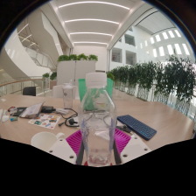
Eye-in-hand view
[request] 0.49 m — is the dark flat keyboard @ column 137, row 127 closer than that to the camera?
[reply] Yes
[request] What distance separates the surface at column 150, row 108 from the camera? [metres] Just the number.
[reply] 0.70
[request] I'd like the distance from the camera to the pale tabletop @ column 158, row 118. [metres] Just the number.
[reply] 0.46
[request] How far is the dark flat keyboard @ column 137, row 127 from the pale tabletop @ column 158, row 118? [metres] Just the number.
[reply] 0.28
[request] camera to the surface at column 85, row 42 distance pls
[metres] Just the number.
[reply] 5.72
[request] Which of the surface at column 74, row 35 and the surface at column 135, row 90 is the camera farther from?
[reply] surface at column 74, row 35
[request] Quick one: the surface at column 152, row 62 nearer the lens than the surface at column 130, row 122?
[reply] No
